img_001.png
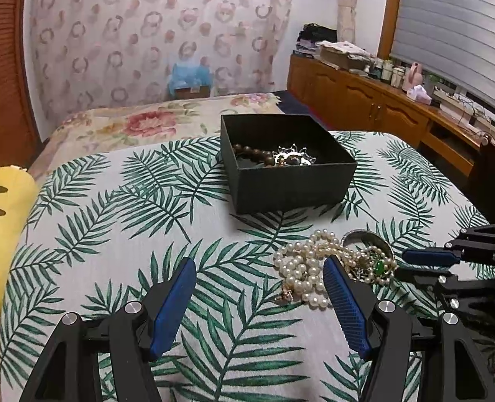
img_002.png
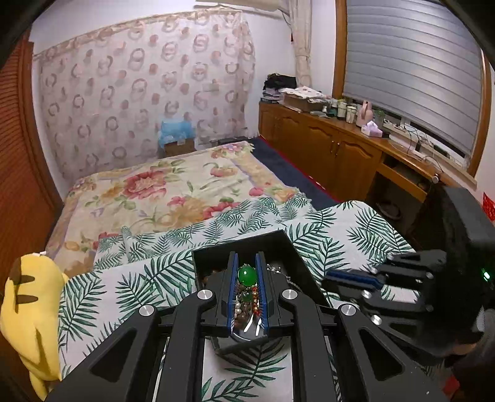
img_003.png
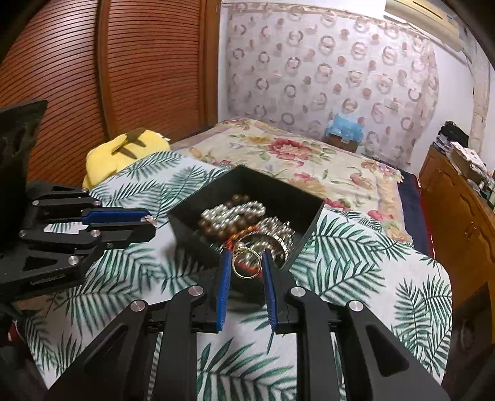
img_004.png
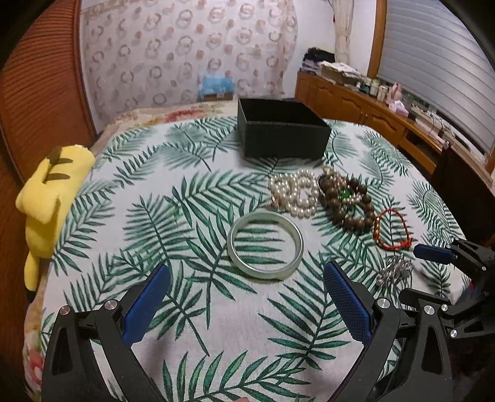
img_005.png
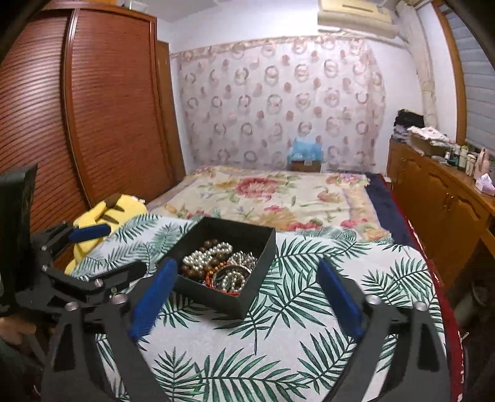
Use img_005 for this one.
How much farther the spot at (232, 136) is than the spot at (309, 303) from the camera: 184.4 centimetres.
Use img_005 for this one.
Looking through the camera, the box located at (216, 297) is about 19.6 centimetres away.
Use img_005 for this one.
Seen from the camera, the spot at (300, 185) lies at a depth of 118.5 centimetres.
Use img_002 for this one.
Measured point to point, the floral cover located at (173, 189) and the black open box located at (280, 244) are 81.7 centimetres apart.
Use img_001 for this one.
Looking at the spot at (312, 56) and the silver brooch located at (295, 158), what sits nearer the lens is the silver brooch located at (295, 158).
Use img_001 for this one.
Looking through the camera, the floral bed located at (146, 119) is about 106.8 centimetres away.
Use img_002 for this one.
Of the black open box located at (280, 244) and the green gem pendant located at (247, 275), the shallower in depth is the green gem pendant.
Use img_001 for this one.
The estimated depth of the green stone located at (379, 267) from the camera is 18.1 centimetres.
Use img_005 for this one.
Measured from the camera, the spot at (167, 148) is 128.3 centimetres away.
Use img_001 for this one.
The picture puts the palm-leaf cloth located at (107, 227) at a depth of 21.2 centimetres.
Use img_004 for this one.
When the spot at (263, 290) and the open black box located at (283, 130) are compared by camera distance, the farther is the open black box located at (283, 130).
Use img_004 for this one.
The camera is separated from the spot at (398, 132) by 93.2 centimetres.
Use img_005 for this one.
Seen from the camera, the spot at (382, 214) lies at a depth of 81.2 centimetres.
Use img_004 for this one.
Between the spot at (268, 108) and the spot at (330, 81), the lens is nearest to the spot at (268, 108).
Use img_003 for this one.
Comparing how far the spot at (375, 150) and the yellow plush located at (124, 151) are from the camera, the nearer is the yellow plush located at (124, 151).
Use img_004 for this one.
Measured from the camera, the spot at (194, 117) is 105.6 centimetres away.
